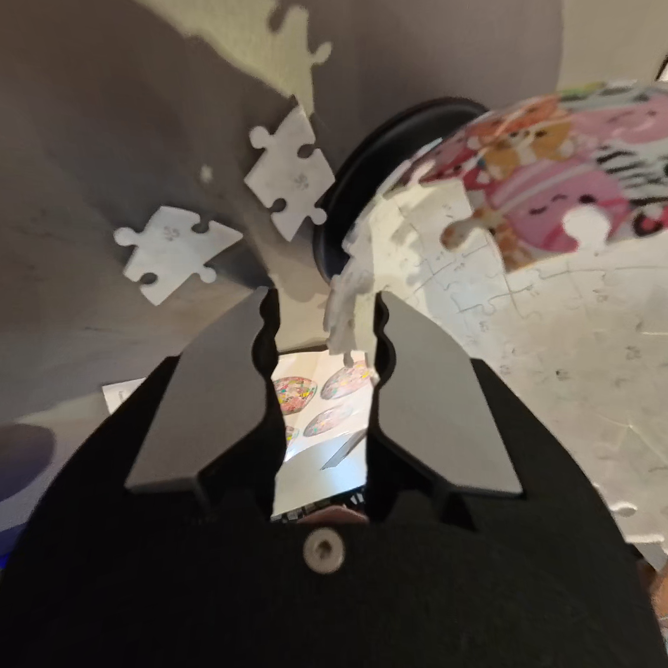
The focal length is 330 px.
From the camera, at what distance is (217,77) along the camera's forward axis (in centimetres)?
8.0

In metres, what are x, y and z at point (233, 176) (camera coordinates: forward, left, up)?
(0.100, 0.031, 0.049)

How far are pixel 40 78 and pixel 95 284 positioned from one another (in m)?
0.057

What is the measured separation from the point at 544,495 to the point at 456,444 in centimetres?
1.6

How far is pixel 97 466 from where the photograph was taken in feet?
0.210

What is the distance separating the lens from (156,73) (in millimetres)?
75

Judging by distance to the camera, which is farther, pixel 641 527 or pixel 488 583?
pixel 641 527

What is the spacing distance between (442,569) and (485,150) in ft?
0.239

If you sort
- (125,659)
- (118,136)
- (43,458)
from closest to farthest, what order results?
(125,659), (118,136), (43,458)

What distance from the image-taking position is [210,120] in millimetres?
86

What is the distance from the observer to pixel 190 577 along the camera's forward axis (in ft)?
0.155

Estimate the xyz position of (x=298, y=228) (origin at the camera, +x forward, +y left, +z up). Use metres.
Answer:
(0.124, 0.014, 0.041)

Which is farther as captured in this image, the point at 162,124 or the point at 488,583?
the point at 162,124

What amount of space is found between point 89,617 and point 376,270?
9.4 cm

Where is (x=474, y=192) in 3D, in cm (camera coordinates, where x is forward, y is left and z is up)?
(6.2, -2.7, 2.7)

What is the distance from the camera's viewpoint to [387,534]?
0.053 meters

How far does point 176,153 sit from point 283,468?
0.299m

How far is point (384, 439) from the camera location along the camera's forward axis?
0.234 feet

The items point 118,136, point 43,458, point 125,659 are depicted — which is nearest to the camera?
point 125,659

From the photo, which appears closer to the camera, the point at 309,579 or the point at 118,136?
the point at 309,579

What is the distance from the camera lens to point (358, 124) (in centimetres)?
10.4

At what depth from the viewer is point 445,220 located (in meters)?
0.068

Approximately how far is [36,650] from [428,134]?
0.464ft
